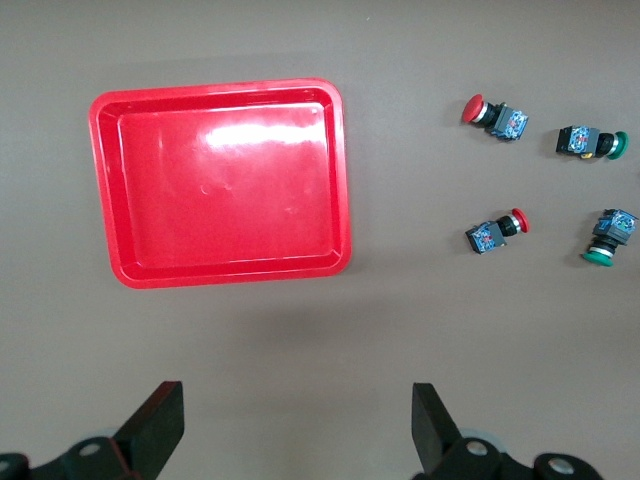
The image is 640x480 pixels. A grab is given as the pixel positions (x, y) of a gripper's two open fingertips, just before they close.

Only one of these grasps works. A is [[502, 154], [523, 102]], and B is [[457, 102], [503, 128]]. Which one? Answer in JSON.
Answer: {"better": "A", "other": "finger_hits_object"}

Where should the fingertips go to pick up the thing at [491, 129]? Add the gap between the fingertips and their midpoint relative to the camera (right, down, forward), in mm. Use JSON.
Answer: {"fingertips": [[483, 139], [500, 97]], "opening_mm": 59, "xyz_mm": [232, -173, 530]}

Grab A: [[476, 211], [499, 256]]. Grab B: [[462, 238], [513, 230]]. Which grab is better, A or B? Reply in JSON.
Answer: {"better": "A", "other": "finger_hits_object"}

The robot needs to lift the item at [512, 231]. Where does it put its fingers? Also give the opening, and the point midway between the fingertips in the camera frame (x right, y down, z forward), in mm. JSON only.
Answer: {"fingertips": [[487, 212], [501, 249]], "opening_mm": 59, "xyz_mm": [247, -19, 555]}

